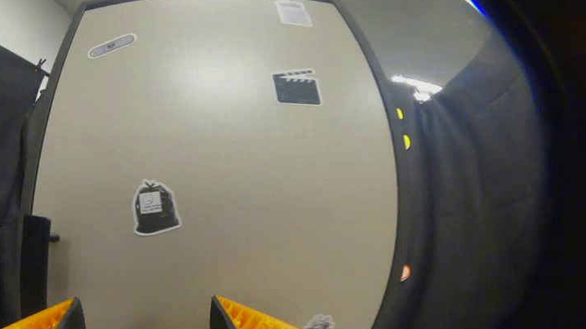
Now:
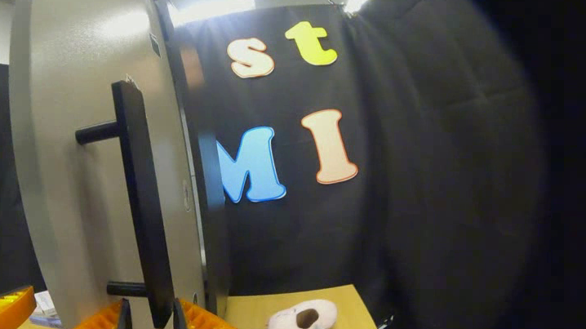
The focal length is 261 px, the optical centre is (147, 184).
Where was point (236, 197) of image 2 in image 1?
hidden
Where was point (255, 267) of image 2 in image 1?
out of view
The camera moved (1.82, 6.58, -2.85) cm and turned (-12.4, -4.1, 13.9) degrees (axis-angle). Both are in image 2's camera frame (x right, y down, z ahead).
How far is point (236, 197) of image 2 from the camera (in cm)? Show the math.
In image 1: hidden, so can't triangulate
Depth by eye ~ 83.0 cm
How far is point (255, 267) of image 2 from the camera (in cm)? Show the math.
In image 1: out of view, so can't triangulate
Depth by eye ~ 78.0 cm
